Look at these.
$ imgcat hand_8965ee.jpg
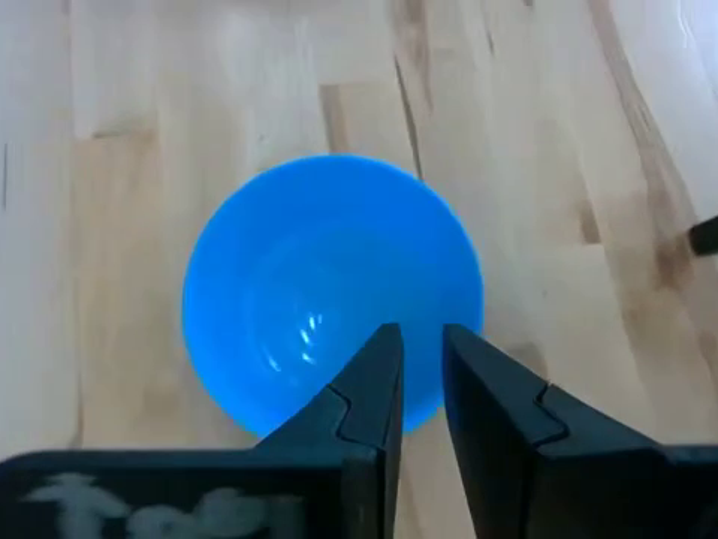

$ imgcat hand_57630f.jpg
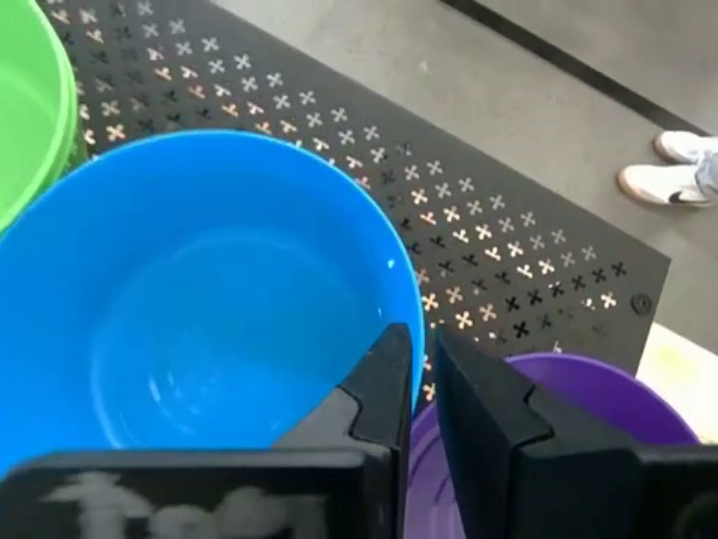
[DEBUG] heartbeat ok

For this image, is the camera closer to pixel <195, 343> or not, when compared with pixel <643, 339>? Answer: Yep.
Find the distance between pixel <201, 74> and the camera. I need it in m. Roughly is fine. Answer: 0.21 m.
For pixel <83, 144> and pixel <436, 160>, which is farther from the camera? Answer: Pixel <436, 160>.
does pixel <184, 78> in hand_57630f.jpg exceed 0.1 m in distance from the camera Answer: Yep.
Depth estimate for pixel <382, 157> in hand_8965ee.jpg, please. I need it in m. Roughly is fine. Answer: 0.26 m.
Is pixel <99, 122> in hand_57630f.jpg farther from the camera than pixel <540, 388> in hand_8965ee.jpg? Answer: Yep.
